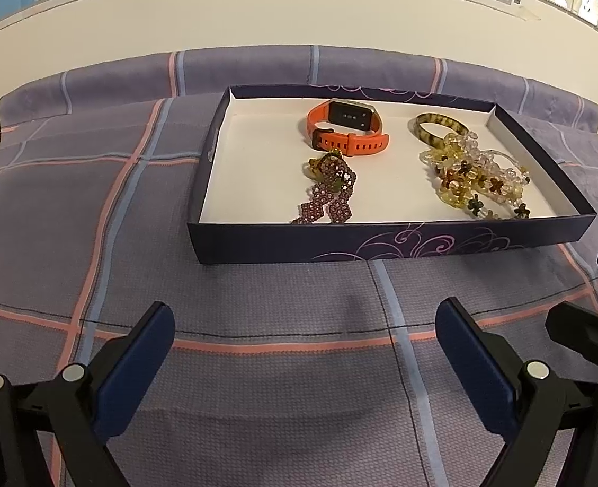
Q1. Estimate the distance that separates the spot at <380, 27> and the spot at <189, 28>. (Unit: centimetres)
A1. 23.5cm

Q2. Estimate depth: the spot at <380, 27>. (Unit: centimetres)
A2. 32.9cm

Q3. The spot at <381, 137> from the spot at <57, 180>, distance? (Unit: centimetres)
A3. 27.2cm

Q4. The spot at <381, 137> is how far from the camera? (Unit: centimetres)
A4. 24.5cm

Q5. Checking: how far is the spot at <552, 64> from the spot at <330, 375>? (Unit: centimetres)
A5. 56.9cm

